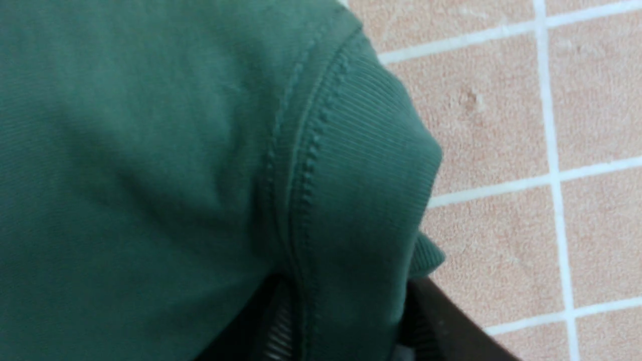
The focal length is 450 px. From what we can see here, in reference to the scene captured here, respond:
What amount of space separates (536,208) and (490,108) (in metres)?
0.033

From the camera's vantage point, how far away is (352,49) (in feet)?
0.353

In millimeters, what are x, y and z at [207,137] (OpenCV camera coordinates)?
(-30, -13, 111)

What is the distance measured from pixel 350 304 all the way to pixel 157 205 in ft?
0.177

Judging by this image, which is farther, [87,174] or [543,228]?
[543,228]

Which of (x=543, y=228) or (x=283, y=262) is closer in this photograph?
(x=283, y=262)

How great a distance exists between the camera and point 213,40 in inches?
4.27

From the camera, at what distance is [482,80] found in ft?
0.417

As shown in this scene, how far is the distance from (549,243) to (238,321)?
3.78 inches

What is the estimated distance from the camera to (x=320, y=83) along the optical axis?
0.104 meters

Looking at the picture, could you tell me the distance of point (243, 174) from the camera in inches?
4.35

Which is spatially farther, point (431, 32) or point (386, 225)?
point (431, 32)

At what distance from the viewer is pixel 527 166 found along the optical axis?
5.19 inches

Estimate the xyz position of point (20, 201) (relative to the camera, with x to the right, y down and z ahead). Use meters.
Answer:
(-0.076, 0.003, 0.112)

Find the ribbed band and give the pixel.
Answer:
[361,165]

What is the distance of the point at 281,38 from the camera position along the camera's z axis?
107 mm

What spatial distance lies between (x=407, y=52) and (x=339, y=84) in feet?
0.103

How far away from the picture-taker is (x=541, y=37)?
12.5cm
